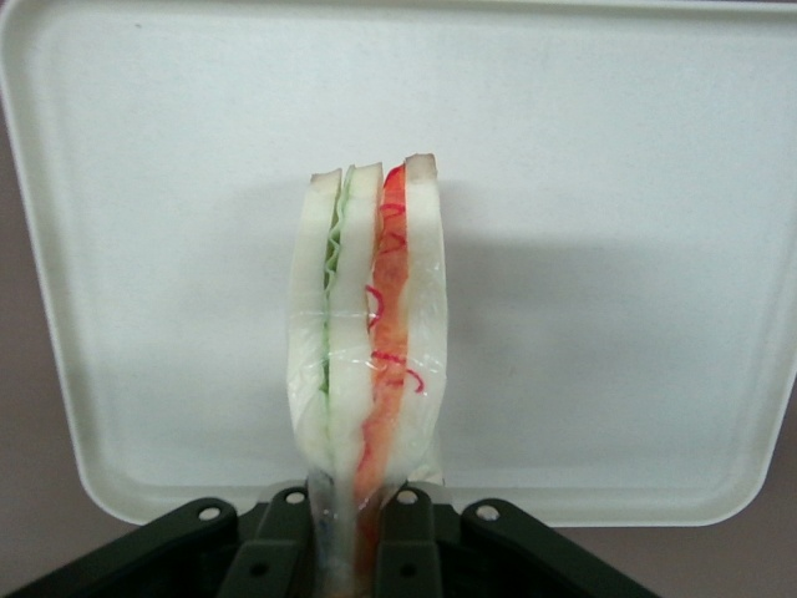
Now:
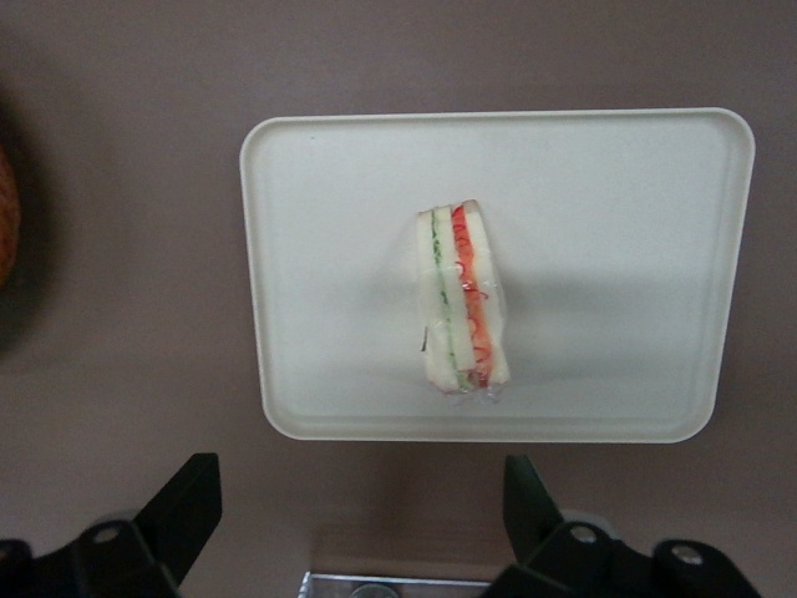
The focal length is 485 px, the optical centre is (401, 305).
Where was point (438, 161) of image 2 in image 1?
[363, 80]
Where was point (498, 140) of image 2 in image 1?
[466, 47]
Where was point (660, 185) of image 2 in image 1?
[723, 138]
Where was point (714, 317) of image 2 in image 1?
[780, 348]
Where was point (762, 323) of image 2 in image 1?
out of view
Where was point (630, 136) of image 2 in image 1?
[684, 52]
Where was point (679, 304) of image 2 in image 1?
[731, 328]
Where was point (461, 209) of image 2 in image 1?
[401, 172]
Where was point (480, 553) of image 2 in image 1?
out of view
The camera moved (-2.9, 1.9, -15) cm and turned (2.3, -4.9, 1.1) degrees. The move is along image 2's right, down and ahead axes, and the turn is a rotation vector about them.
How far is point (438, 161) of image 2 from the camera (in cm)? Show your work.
Match in image 1: (363, 80)
Lens distortion: small
With the camera's turn undone = (363, 80) rotated by (-2.3, 4.9, -1.1) degrees = (401, 104)
Disparity in y = 104 - 161 = -57 px
Pixels from centre = 104 - 305 = -201 px
Depth = (focal length * move down - pixels from centre * move ahead) / disparity = (485 * 1.9 - (-201) * (-15)) / (-57) = (921.5 - 3015) / (-57) = -2093.5 / (-57) = 36.7 cm
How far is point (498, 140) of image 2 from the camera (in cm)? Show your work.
Match in image 1: (466, 47)
Lens distortion: small
With the camera's turn undone = (466, 47) rotated by (-2.3, 4.9, -1.1) degrees = (502, 66)
Disparity in y = 66 - 140 = -74 px
Pixels from centre = 66 - 305 = -239 px
Depth = (focal length * move down - pixels from centre * move ahead) / disparity = (485 * 1.9 - (-239) * (-15)) / (-74) = (921.5 - 3585) / (-74) = -2663.5 / (-74) = 36.0 cm
